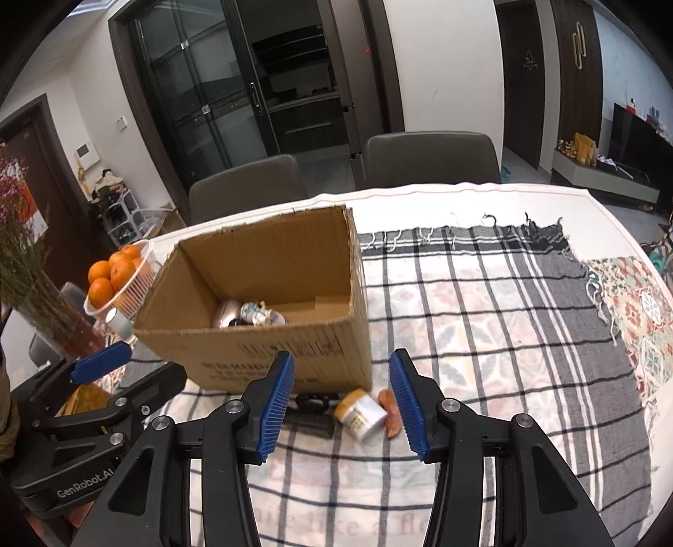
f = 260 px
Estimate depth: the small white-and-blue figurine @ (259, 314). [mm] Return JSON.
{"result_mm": 331}
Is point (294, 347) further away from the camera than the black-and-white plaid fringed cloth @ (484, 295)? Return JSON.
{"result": false}
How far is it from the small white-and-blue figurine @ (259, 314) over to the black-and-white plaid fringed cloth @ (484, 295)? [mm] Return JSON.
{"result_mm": 313}
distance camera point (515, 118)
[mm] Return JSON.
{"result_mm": 2065}
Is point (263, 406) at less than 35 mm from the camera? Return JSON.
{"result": false}
